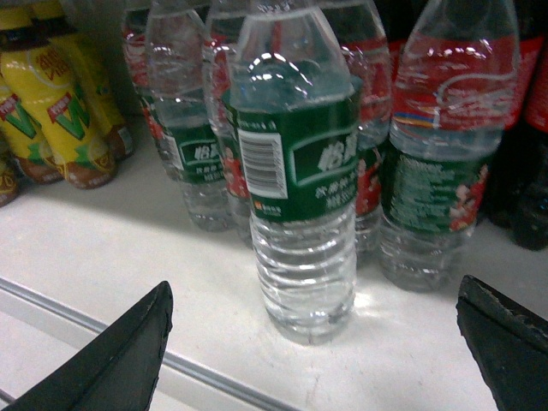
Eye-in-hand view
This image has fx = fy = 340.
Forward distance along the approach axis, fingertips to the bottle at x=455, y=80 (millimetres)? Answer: around 109 millimetres
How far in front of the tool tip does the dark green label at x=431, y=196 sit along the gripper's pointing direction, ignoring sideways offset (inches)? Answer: around 4.3 inches
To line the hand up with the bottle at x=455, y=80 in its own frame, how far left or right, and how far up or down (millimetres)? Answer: right: 79 millimetres and up: 42 millimetres
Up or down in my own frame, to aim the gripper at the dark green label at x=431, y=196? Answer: down
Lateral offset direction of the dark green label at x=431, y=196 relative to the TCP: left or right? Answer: right
